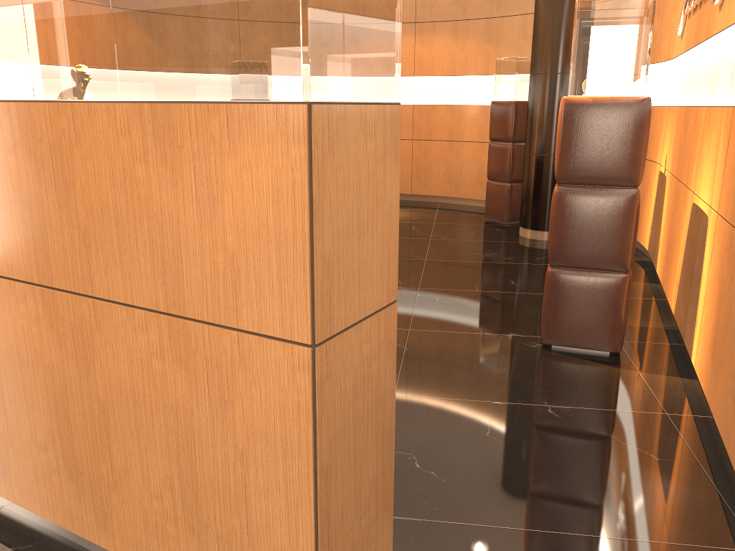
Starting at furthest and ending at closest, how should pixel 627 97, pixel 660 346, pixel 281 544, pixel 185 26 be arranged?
pixel 660 346, pixel 627 97, pixel 281 544, pixel 185 26

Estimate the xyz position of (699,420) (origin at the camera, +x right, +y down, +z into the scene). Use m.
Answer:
(1.59, 0.69, 3.04)

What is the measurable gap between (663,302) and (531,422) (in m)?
2.43

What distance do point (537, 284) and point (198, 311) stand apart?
13.8 ft

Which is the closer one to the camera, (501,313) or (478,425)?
(478,425)

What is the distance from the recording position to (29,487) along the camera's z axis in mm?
2124

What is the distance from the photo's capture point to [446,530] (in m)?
2.24

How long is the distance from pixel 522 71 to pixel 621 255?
4584 millimetres

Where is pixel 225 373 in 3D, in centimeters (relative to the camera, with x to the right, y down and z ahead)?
(-35, 24, 154)

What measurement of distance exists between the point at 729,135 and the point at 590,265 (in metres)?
0.99

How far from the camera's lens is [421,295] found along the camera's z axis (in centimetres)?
500

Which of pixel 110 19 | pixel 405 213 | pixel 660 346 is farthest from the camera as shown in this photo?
pixel 405 213

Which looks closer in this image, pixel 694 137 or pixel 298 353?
pixel 298 353

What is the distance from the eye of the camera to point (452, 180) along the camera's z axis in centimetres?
953

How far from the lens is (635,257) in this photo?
6287mm

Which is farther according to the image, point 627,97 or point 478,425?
point 627,97

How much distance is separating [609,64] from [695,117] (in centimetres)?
106

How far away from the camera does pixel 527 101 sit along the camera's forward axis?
25.1 ft

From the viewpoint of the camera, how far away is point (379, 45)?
1.47 m

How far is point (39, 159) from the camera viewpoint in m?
1.71

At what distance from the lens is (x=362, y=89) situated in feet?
4.68

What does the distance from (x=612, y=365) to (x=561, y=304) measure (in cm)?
45

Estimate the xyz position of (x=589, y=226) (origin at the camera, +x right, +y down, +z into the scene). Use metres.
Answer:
(1.26, -0.28, 3.62)
